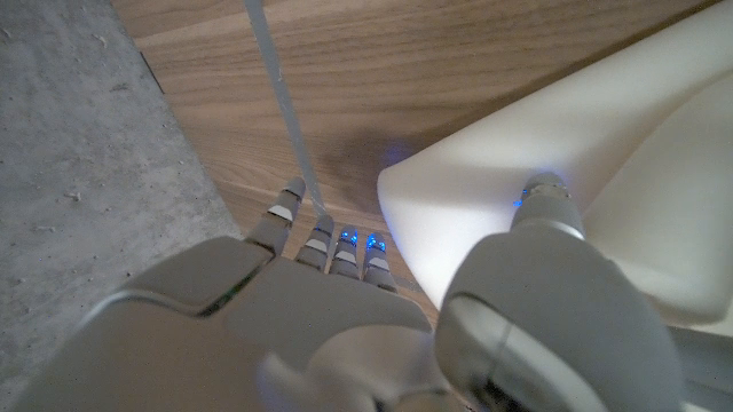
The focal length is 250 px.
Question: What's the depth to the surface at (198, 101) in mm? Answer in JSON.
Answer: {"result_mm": 304}

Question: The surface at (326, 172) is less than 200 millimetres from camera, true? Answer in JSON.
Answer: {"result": false}

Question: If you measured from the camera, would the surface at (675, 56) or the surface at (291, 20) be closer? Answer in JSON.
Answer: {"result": "surface at (675, 56)"}

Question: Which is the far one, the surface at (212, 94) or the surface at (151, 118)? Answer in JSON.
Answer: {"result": "surface at (151, 118)"}

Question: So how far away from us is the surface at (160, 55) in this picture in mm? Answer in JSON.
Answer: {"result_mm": 289}

